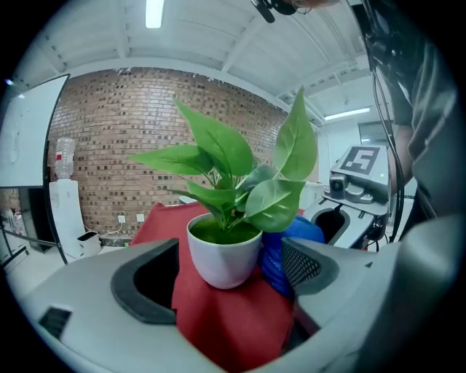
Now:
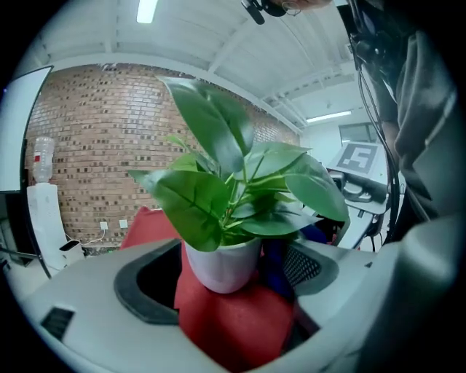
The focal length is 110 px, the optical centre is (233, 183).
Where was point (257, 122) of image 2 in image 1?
[273, 120]
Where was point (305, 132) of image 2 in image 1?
[323, 131]
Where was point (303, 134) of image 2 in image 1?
[321, 132]
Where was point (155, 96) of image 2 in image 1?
[170, 97]
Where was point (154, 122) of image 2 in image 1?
[171, 123]
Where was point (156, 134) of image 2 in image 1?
[173, 134]
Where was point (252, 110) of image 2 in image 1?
[267, 108]
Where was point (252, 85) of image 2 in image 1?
[266, 83]
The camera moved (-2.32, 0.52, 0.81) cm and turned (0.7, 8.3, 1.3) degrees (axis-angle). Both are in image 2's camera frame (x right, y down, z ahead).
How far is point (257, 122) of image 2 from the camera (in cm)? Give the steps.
Match in image 1: (273, 120)
Lens distortion: too large to triangulate
Depth by eye ≈ 229.1 cm
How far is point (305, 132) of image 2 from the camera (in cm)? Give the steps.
Match in image 1: (323, 131)
Lens distortion: too large to triangulate
Depth by eye ≈ 370.1 cm
